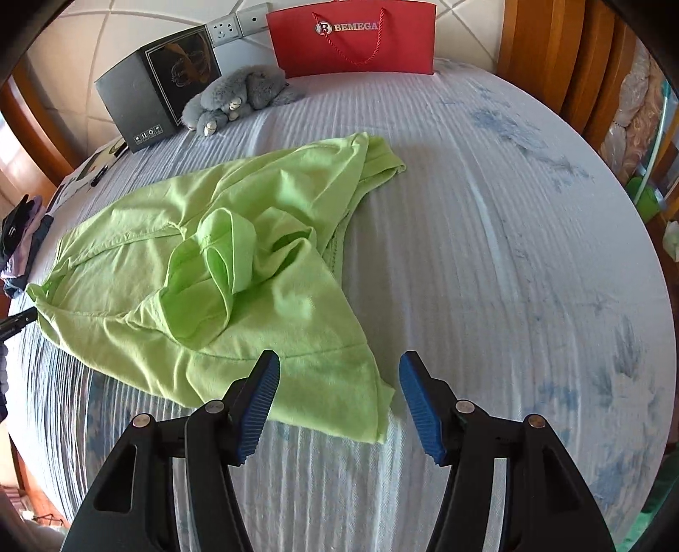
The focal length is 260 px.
**Question:** What is the distance between the camera and point (x=338, y=151)?
[a] 40 cm
[b] 20 cm
**Answer:** [b]

**Question:** depth of point (x=294, y=462)
[a] 13 cm
[b] 7 cm
**Answer:** [a]

**Question:** Give an estimate of the distance between point (x=120, y=301) and point (x=338, y=151).
[a] 47 cm
[b] 7 cm
[c] 25 cm
[d] 13 cm
**Answer:** [c]

**Question:** In the actual world, point (x=138, y=189) is how far from point (x=406, y=91)?
[a] 19 cm
[b] 9 cm
[c] 84 cm
[d] 40 cm
**Answer:** [d]

**Question:** how far behind point (x=120, y=301), depth-wise, is point (x=138, y=189)?
[a] 12 cm
[b] 7 cm
**Answer:** [b]

